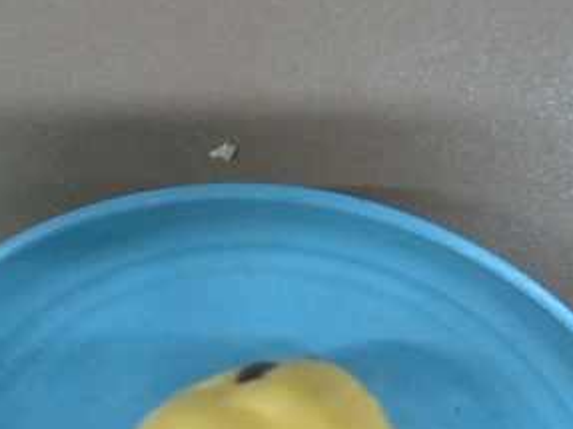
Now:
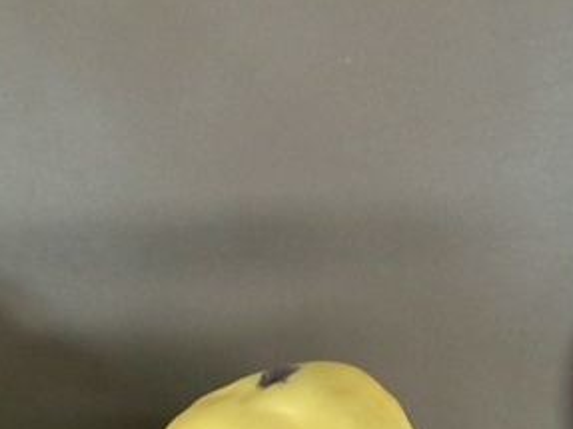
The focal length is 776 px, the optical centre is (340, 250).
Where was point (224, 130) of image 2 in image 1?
out of view
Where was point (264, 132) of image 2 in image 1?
out of view
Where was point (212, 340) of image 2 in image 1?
out of view
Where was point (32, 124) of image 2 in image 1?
out of view
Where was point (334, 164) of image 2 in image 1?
out of view
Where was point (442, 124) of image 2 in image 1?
out of view
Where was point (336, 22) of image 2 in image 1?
out of view
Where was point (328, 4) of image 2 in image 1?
out of view
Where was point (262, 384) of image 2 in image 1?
moved
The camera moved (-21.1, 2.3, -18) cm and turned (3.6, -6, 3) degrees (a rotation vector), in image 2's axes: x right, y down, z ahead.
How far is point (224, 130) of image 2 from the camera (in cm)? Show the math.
Same point in image 1: out of view, so can't triangulate
Depth by eye ≈ 39.6 cm
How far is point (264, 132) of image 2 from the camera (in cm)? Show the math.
Same point in image 1: out of view, so can't triangulate
Depth by eye ≈ 39.3 cm
